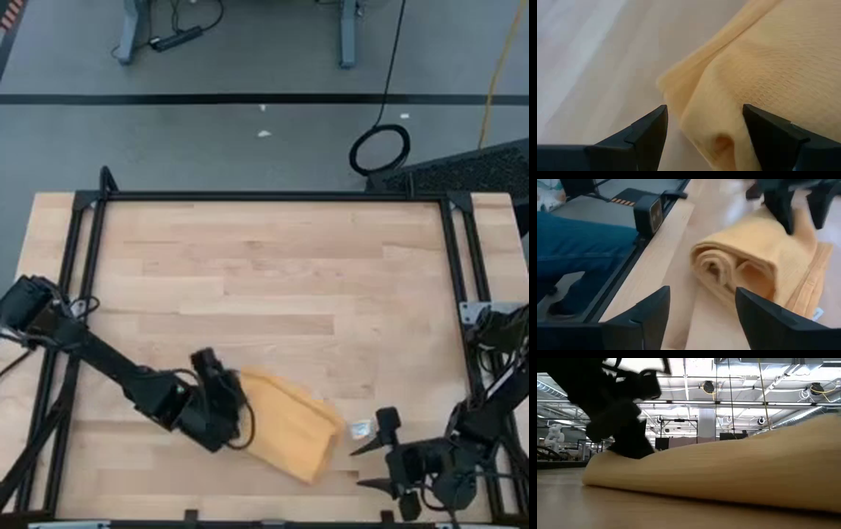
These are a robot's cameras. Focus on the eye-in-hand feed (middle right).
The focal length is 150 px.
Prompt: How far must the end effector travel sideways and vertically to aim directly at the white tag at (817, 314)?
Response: 148 millimeters to the right, 68 millimeters down.

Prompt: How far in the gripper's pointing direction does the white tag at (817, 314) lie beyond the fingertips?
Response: About 60 millimeters.

